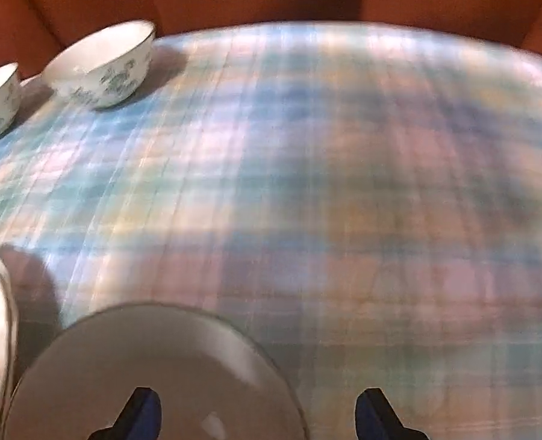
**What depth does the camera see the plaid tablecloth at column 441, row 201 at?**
249 millimetres

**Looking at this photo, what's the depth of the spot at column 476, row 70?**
371 millimetres

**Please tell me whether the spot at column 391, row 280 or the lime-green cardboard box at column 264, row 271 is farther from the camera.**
Lime-green cardboard box not visible

